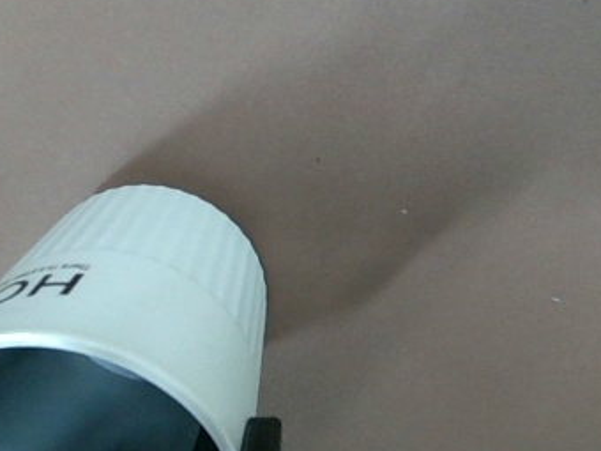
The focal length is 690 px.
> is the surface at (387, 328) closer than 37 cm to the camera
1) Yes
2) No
1) Yes
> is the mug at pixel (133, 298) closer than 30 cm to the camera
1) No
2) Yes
2) Yes
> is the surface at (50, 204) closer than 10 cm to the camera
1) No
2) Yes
1) No
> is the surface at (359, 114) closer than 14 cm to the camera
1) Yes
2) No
2) No
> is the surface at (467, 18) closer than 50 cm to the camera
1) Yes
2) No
1) Yes
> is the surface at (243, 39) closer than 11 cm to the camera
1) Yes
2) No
2) No
